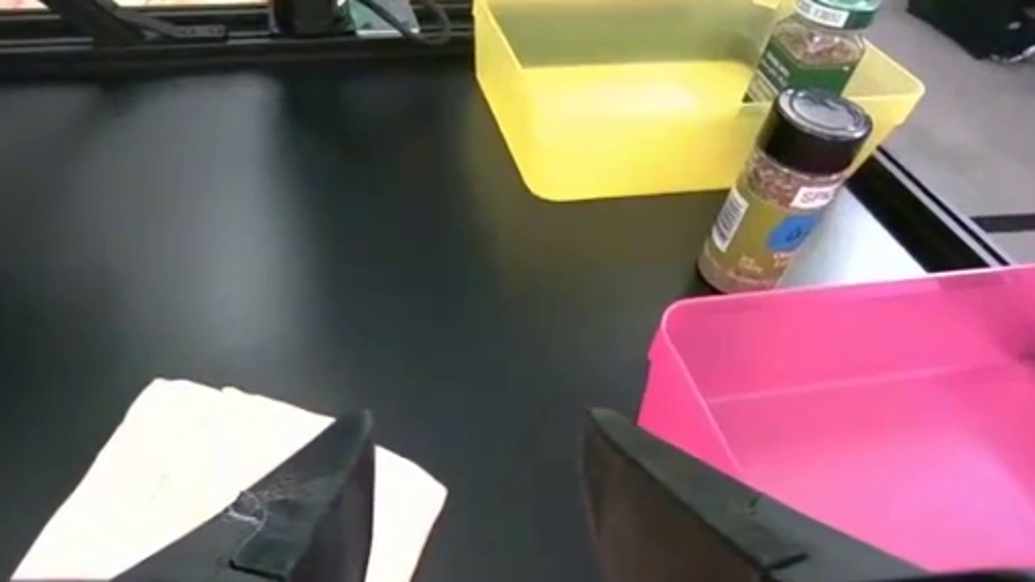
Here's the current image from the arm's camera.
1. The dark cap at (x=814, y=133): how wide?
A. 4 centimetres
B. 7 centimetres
A.
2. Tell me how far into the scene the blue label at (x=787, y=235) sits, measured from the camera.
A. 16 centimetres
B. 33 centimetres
B.
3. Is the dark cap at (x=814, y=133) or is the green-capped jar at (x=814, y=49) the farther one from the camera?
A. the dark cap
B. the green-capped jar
B.
